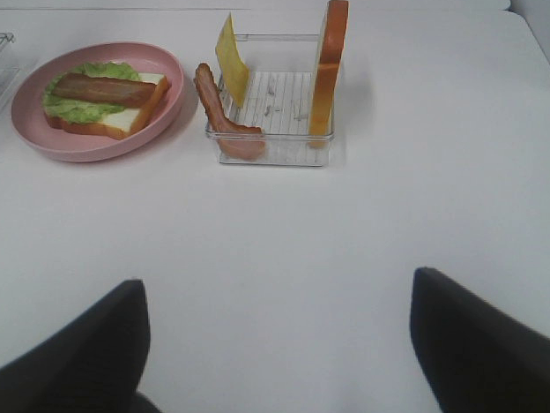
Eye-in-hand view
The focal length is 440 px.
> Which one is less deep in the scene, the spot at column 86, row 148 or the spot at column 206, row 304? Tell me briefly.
The spot at column 206, row 304 is closest.
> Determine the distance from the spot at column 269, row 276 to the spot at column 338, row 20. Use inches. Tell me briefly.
The distance is about 9.8 inches.
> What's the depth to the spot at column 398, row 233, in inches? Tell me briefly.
I'd say 16.5 inches.
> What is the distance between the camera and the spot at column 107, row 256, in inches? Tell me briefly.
Approximately 16.3 inches.
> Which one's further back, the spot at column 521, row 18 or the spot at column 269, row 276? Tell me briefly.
I'd go with the spot at column 521, row 18.
